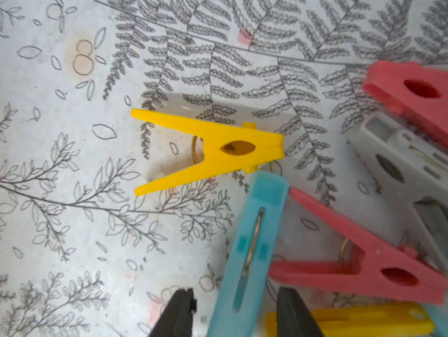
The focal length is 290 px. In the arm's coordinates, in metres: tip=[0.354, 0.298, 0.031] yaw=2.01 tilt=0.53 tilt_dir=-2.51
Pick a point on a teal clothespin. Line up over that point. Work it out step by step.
Teal clothespin: at (250, 238)
Going straight down, the gripper lands at: (235, 305)
Offset right in the image ≈ 0.005 m
Offset up in the image ≈ 0.020 m
Image right, in the arm's axes = (cos(yaw), sin(yaw)) = (cos(2.01), sin(2.01)) = (-0.425, 0.905)
Image up, in the arm's axes = (-sin(yaw), cos(yaw)) = (-0.905, -0.425)
Move = offset right * image right + offset up * image up = 0.005 * (-0.425, 0.905) + 0.020 * (-0.905, -0.425) = (-0.020, -0.004) m
Goal = tip + move = (0.354, 0.298) + (-0.020, -0.004) = (0.334, 0.294) m
Distance to move = sqrt((-0.020)^2 + (-0.004)^2) = 0.02040 m
Lined up already (within 0.02 m)? 0.02040 >= 0.02, so no
